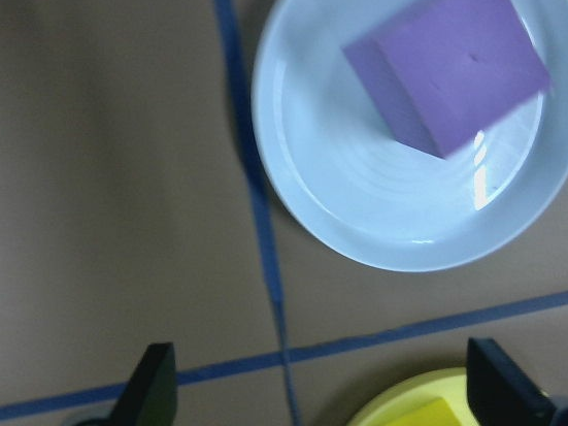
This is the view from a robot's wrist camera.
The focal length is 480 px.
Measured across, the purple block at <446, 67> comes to 7.8cm.
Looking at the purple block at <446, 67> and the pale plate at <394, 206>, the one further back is the pale plate.
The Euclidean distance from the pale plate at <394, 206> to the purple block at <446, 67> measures 10.1cm.
